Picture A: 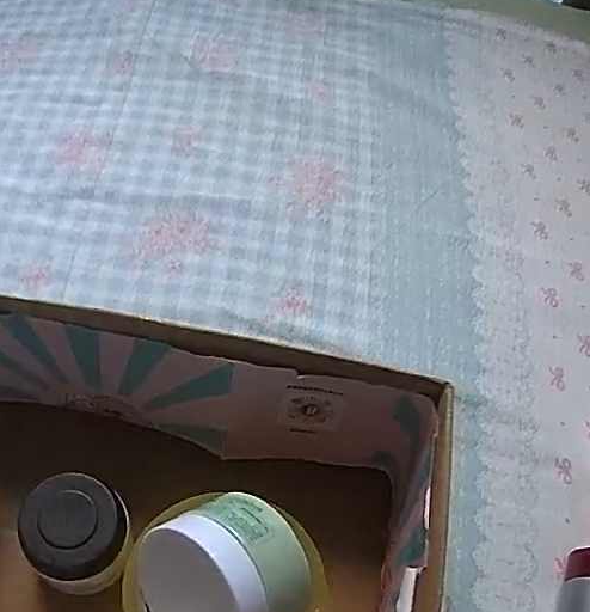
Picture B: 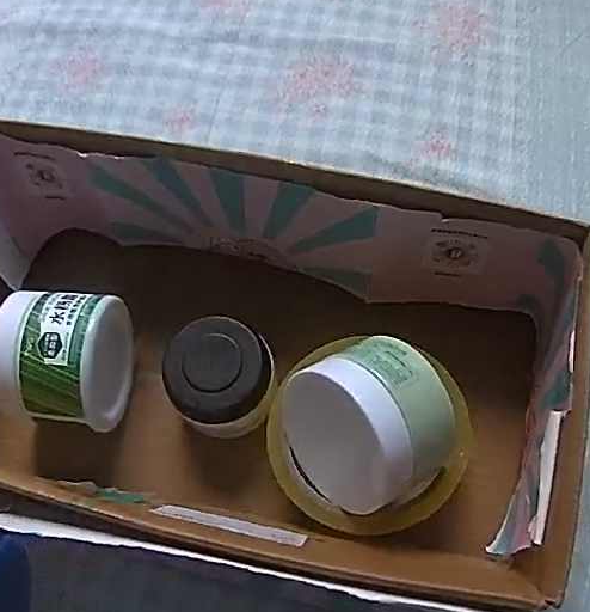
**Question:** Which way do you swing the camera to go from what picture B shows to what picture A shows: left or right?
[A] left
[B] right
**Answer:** B

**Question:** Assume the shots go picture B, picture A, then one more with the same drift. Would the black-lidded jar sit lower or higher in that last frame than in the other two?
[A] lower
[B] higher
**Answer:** A

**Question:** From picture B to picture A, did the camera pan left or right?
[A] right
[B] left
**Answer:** A

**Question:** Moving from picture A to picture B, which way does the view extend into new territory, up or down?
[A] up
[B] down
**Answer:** B

